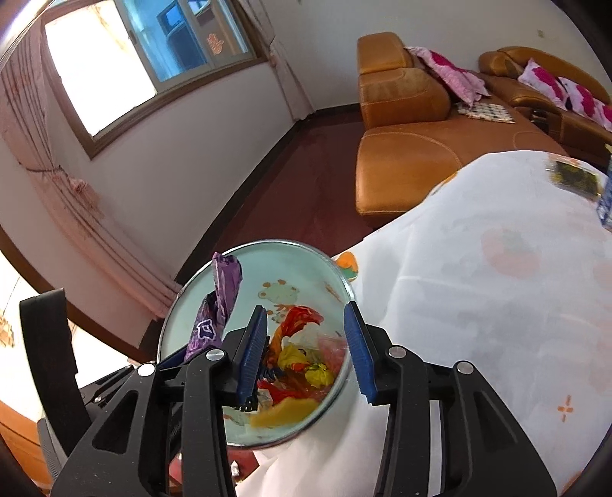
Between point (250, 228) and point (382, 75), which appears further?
point (250, 228)

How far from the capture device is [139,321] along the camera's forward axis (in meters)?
0.877

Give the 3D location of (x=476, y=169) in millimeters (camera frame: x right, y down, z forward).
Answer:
(213, -100, 219)

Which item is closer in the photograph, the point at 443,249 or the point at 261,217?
the point at 443,249

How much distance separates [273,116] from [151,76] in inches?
46.96

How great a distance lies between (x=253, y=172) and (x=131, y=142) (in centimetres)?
96.9

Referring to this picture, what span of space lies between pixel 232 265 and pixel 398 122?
1.005 m

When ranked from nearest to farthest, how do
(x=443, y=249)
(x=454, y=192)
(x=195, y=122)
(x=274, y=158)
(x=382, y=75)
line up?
(x=443, y=249) < (x=454, y=192) < (x=382, y=75) < (x=195, y=122) < (x=274, y=158)

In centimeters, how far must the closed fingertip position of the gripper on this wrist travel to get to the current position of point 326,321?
18.2

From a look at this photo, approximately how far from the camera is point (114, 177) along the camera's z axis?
2.501ft

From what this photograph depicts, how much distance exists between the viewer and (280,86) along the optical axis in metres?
1.902

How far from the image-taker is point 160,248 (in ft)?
3.368

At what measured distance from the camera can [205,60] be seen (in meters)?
1.169

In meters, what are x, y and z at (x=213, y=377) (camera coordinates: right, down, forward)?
(-0.029, 0.042, 0.065)

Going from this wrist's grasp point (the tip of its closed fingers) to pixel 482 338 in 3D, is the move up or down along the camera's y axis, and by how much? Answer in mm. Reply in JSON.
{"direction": "down", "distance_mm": 22}

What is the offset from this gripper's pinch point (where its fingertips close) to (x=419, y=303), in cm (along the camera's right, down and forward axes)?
(8.2, 0.1, 2.2)

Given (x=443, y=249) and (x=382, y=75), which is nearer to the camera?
(x=443, y=249)

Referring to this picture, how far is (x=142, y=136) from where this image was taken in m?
0.854

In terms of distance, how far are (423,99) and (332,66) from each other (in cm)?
157.6

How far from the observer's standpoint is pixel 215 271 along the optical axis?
0.737 feet

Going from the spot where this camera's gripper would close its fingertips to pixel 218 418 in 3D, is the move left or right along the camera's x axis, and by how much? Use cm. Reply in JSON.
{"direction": "left", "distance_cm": 2.4}

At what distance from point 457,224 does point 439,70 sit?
1.268m

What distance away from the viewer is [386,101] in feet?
2.736

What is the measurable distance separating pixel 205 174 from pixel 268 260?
1217mm

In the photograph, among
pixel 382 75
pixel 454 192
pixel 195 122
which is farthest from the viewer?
pixel 195 122

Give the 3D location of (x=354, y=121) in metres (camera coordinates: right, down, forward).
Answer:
(0.529, -1.338, 2.127)

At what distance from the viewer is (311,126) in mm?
2305
